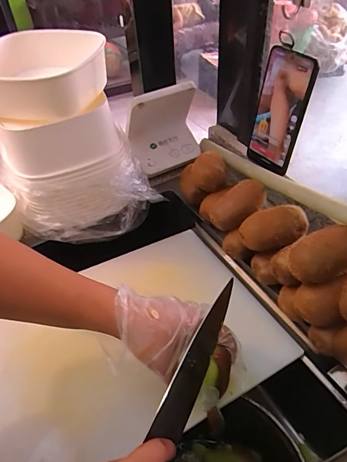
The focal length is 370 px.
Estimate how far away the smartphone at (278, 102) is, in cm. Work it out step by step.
Edge pixels: (297, 51), (260, 165)
True span across the line of sight ≈ 16.7 cm
Span in the image = √((297 − 260)² + (165 − 51)²) = 120 px
Distance from the camera = focal length × true span / span in the image = 370 × 16.7 / 120 = 51.5 cm
